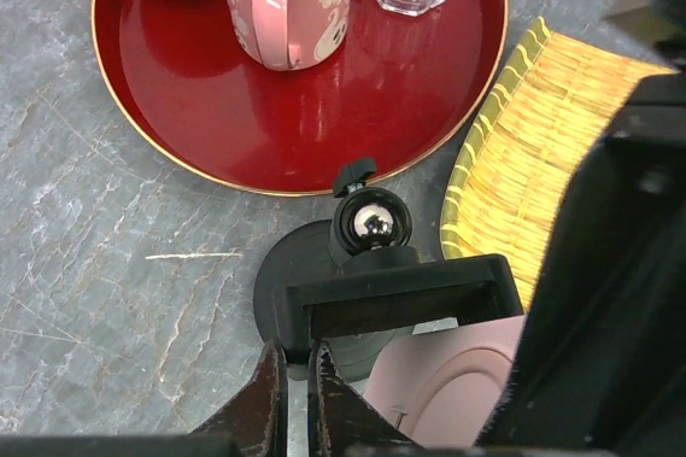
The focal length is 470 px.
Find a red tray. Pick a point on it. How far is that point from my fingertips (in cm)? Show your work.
Where the fingertips would meet: pixel (301, 350), depth ≈ 14.9 cm
Red tray: pixel (258, 129), depth ≈ 34.7 cm
Ahead = object depth - fingertip depth = 34.7 - 14.9 = 19.8 cm
Right of the fingertips ≈ -3.4 cm
Down from the fingertips ≈ -13.7 cm
Distance = √(ahead² + right² + down²) = √(19.8² + (-3.4)² + (-13.7)²) = 24.3 cm
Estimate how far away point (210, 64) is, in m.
0.357
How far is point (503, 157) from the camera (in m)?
0.327
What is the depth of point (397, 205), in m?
0.160
